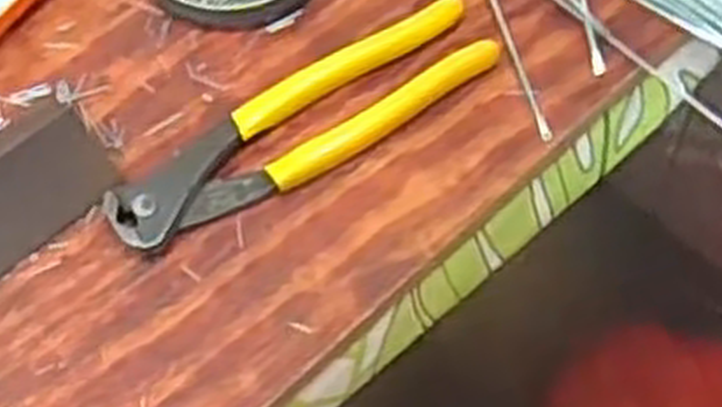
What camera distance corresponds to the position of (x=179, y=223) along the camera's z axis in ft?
1.47

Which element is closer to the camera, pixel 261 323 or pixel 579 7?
pixel 261 323

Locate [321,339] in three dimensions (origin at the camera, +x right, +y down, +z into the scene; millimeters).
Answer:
(-15, 49, 435)

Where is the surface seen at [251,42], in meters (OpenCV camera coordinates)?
(-0.047, -0.068, 0.496)

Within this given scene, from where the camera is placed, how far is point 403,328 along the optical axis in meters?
0.47

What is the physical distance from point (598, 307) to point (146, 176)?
0.74m

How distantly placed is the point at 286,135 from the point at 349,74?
0.04 m

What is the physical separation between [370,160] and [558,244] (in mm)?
705

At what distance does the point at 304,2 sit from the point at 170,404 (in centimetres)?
18.0

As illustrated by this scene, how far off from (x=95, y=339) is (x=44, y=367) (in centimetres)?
2.1

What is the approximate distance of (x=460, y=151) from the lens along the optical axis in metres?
0.47

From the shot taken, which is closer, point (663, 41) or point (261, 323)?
point (261, 323)

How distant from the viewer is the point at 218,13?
0.50 meters

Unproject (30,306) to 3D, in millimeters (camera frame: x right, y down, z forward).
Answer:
(-125, 39, 445)

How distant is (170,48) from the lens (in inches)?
19.44

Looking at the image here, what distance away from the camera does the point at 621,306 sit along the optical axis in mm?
1115

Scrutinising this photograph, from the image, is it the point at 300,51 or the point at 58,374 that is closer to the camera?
the point at 58,374

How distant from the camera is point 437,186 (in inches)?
18.02

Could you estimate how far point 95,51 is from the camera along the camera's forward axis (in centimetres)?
49.5

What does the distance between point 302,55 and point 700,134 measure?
71.0 cm

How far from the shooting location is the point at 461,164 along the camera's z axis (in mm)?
465
